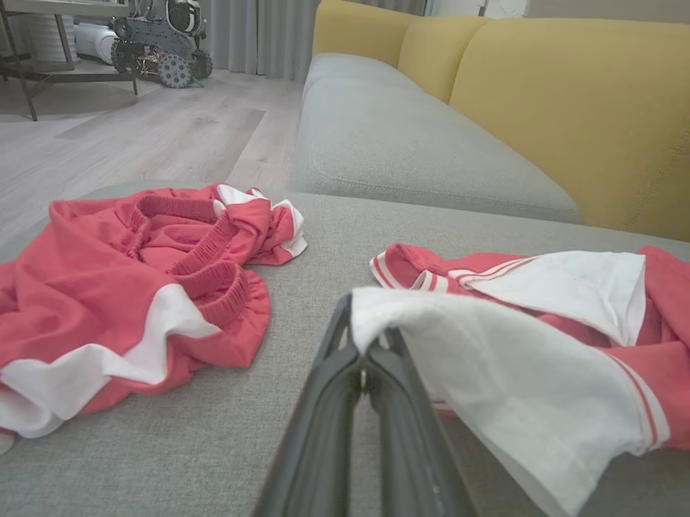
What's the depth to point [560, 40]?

about 878 millimetres

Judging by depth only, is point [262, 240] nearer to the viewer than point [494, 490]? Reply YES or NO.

NO

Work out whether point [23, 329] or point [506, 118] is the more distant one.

point [506, 118]

